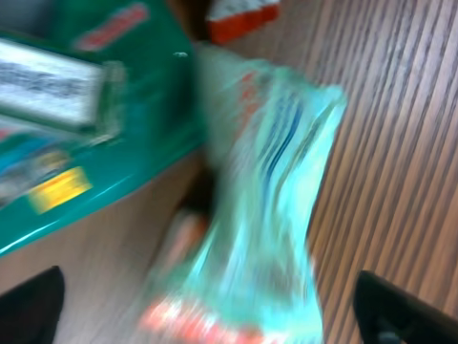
The glossy green plastic packet at (234, 295) is on the left or the right of the end effector?
Right
Would the hand remain short of the glossy green plastic packet at (234, 295) following a 6 centimeters forward move along its axis? (Y/N)
N
Which direction along the image's vertical axis must the gripper shift to point at the glossy green plastic packet at (234, 295)?
Down
